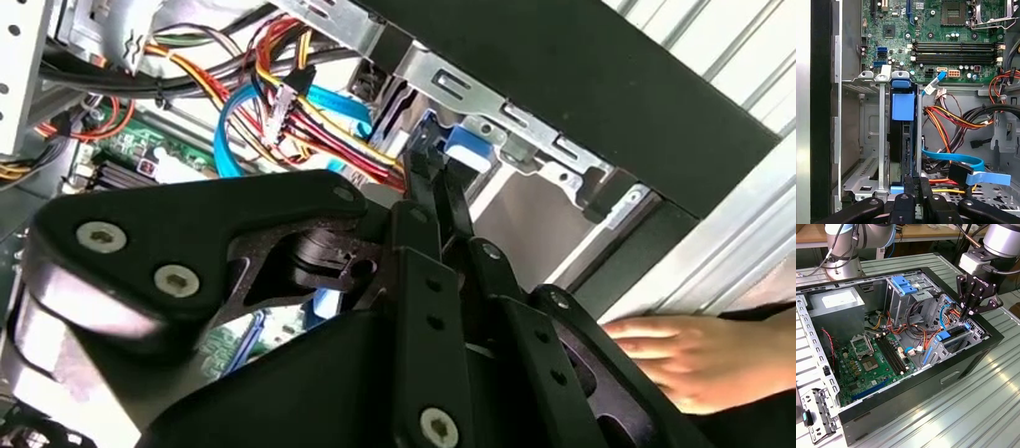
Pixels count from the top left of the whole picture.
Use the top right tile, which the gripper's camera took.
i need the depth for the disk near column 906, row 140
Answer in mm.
It's 188 mm away.
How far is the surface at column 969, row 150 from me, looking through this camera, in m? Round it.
Approximately 0.34 m.
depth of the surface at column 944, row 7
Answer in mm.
The camera is 319 mm from the surface at column 944, row 7.
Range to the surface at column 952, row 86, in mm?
The camera is 329 mm from the surface at column 952, row 86.
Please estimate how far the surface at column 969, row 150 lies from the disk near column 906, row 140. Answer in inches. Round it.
About 8 in, straight-line.
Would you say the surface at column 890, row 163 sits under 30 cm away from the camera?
yes
